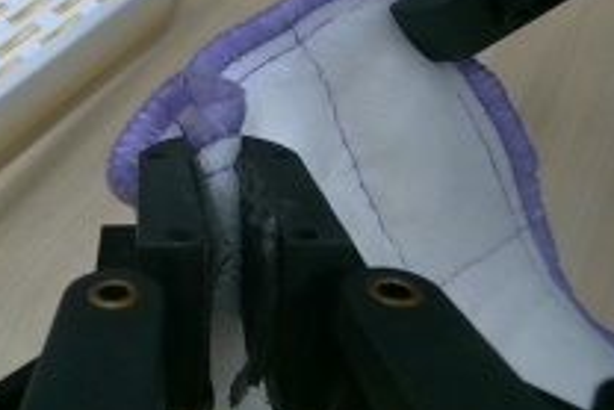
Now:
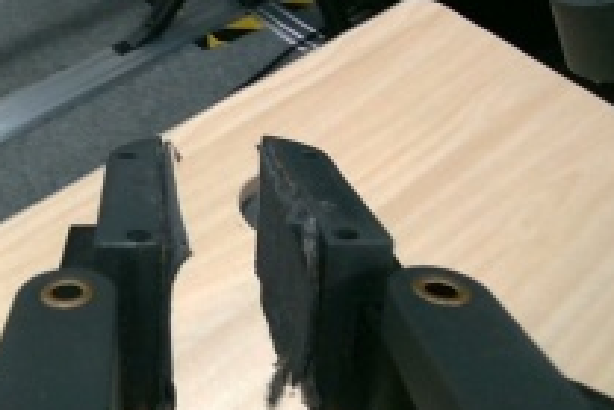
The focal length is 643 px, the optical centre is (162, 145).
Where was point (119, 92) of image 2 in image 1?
out of view
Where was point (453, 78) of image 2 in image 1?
out of view
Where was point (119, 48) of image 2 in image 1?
out of view
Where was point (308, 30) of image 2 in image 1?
out of view
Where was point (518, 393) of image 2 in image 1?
on the gripper
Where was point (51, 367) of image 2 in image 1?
on the gripper
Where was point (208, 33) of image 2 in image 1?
out of view
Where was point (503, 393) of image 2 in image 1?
on the gripper
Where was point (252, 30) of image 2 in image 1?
out of view
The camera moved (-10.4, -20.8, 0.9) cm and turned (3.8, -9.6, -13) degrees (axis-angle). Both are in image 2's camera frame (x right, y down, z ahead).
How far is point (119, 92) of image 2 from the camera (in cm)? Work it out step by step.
Match in image 1: out of view, so can't triangulate
Depth by eye ≈ 131.7 cm
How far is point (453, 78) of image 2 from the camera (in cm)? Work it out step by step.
Match in image 1: out of view, so can't triangulate
Depth by eye ≈ 45.3 cm
